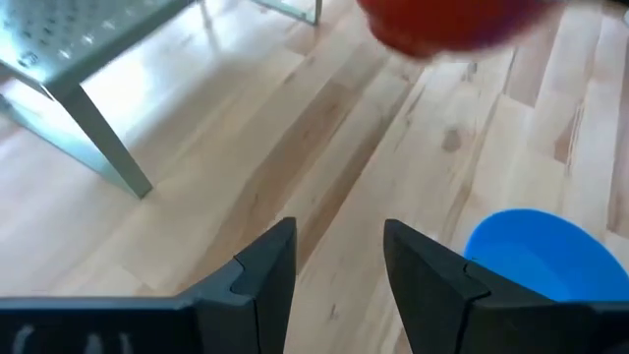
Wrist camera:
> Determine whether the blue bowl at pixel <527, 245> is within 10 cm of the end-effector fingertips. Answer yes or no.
No
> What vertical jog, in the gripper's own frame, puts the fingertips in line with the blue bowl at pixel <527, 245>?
8.9 cm down
